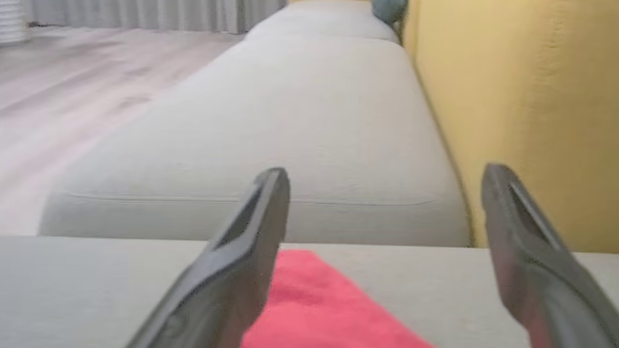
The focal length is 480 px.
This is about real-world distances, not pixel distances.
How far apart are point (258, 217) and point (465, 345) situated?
0.915 ft

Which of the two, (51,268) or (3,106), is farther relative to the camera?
(3,106)

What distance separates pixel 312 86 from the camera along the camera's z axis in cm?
96.5

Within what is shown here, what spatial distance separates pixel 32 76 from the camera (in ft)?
8.170

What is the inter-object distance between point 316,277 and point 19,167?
148.1 cm

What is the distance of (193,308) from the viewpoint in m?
0.077

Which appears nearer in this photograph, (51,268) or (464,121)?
(51,268)

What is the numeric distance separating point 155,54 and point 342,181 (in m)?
2.633

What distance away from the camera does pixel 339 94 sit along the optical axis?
0.926 meters

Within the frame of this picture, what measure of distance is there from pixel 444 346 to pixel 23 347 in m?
0.278

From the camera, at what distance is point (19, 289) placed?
40.9 centimetres

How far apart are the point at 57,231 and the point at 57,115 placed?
148.6 cm

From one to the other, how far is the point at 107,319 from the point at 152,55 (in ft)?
9.326

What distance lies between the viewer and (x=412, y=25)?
5.254ft

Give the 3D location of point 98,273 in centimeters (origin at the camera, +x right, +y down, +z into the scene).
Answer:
(-16.9, 8.0, 42.4)

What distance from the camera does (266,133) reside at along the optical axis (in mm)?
733

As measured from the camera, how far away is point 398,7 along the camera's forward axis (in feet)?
5.623

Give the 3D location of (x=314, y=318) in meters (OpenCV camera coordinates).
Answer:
(0.004, 0.081, 0.279)

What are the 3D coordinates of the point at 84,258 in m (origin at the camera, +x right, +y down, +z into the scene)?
(-0.190, 0.072, 0.446)

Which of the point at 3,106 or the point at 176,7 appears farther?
the point at 176,7

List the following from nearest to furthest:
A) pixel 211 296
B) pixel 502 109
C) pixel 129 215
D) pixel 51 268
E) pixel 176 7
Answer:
1. pixel 211 296
2. pixel 51 268
3. pixel 502 109
4. pixel 129 215
5. pixel 176 7

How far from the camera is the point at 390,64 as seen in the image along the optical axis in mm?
1235

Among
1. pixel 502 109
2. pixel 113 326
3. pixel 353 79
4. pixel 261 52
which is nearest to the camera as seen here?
pixel 113 326
